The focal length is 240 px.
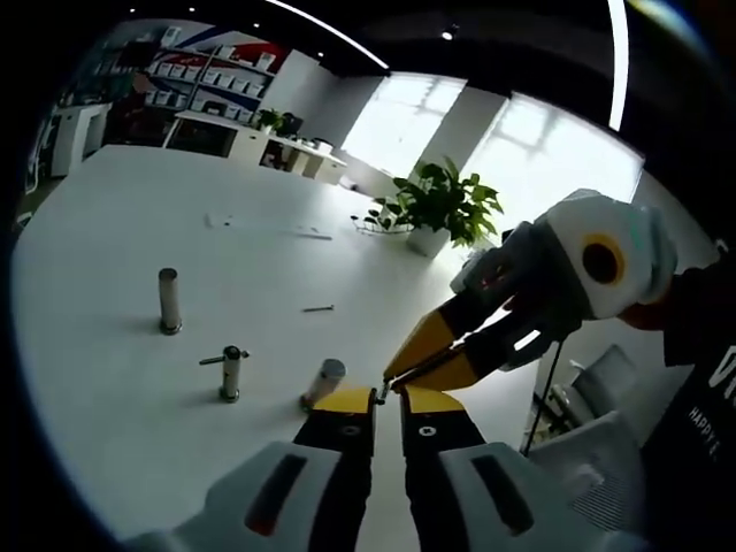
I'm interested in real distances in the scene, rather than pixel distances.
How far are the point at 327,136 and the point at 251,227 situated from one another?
4929 mm

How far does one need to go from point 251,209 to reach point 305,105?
542.4 cm

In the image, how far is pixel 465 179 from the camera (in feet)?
2.625

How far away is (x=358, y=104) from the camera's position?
3852 millimetres

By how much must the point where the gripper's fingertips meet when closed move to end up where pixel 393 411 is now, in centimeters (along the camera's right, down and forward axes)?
(0.8, 9.0, 13.4)

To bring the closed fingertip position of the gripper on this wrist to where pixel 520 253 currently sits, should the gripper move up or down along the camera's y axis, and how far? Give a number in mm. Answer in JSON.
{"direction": "up", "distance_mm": 75}

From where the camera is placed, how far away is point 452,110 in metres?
2.570

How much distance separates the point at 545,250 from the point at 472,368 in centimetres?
8.6

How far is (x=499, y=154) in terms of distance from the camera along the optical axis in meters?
2.343

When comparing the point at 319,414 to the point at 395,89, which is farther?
the point at 395,89

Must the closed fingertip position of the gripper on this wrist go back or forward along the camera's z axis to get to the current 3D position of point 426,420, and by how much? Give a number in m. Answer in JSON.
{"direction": "back", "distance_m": 0.040}

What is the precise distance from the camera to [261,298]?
28.9 centimetres

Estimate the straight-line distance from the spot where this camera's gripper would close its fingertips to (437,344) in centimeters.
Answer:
3.7

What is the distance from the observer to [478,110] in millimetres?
2358

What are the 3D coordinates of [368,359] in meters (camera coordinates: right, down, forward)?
(-0.019, 0.102, 0.303)

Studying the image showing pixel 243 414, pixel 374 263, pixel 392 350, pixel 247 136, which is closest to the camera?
pixel 243 414

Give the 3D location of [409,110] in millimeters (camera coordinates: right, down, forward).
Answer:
(415, -2674, 3167)

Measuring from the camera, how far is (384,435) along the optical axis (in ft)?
0.706

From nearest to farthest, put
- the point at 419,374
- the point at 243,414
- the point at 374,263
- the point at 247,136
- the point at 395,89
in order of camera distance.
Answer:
the point at 419,374
the point at 243,414
the point at 374,263
the point at 247,136
the point at 395,89

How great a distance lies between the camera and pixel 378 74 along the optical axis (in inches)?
140.34

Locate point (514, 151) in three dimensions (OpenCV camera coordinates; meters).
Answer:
(1.507, -1.486, 2.228)

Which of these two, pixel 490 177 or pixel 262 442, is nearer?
pixel 262 442

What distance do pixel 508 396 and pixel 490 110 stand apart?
3.179m

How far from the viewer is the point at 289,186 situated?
78.2 cm

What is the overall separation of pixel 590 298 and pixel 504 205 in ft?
8.793

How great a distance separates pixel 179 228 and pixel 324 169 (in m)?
3.212
